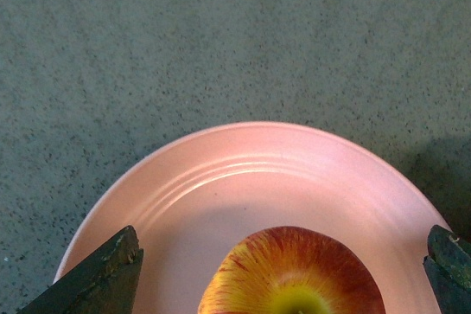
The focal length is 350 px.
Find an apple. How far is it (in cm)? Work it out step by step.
Pixel: (294, 299)
Endpoints: (204, 293), (380, 293)
Apparent size = 380 − 204 = 176 px
Actual size ≈ 6.4 cm
Depth = focal length × actual size / apparent size = 350 × 6.4 / 176 = 12.7 cm
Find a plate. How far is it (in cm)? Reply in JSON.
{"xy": [229, 180], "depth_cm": 20.5}
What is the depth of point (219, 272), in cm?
12.8
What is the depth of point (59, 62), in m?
0.260
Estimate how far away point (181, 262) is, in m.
0.183
